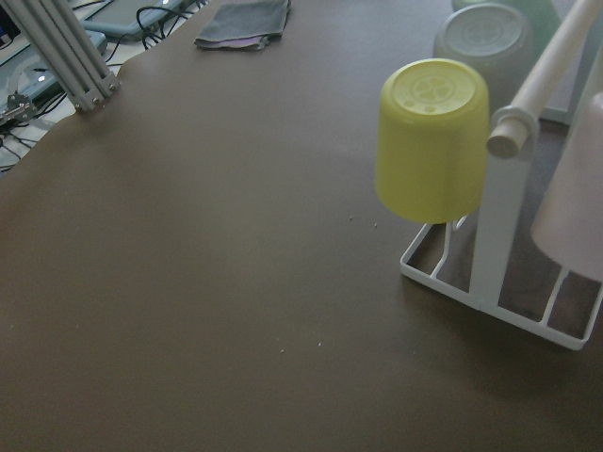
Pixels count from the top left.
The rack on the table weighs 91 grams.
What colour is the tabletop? The tabletop is a greyish brown.
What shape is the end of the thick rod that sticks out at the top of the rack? The end of the rod is round.
distance camera point (476, 69) Approx. 258 mm.
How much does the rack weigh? 91 grams
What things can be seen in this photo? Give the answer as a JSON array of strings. ["cups", "cup rack", "folded cloth", "table", "metal bar", "cables"]
In this picture, how far from the camera is point (497, 375)? Approx. 290 mm.
What distance separates the yellow cup at (431, 139) from the camera? Approx. 220 mm.
